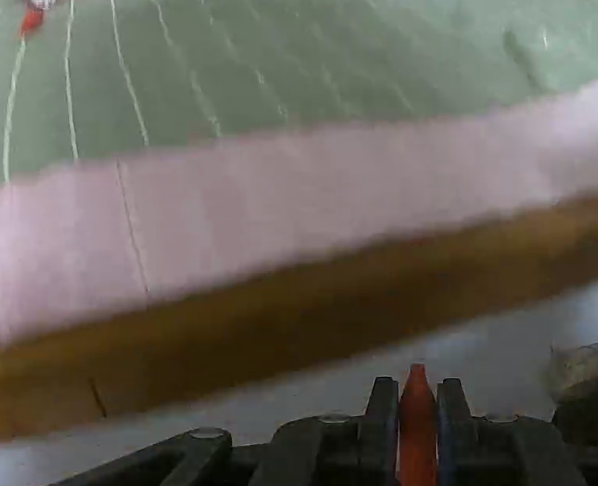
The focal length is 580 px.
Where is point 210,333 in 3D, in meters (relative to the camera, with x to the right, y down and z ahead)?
(-0.029, 0.028, 0.184)

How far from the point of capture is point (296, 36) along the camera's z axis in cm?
33.4

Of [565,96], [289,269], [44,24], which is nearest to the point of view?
[289,269]

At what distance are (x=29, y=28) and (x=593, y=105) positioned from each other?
1.157ft

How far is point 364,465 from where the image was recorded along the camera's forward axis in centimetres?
9.2

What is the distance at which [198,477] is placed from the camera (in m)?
0.080

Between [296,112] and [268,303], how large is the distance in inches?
4.09

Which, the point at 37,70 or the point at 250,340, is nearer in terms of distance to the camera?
the point at 250,340

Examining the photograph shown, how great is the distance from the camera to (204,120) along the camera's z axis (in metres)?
0.249

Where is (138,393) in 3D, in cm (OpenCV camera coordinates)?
(-6.0, 5.4, 20.5)

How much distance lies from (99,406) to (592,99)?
28.9 cm

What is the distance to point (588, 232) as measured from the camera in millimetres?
229

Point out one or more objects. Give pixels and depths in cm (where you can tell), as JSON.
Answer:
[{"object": "small red wrapper", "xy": [416, 439]}, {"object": "green striped blanket", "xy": [285, 48], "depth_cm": 31.6}]

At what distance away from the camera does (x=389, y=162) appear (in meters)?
0.230

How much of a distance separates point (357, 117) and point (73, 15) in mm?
241

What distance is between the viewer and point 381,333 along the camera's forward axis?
24.0cm

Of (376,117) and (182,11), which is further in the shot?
(182,11)

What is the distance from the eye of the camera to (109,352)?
0.173 meters
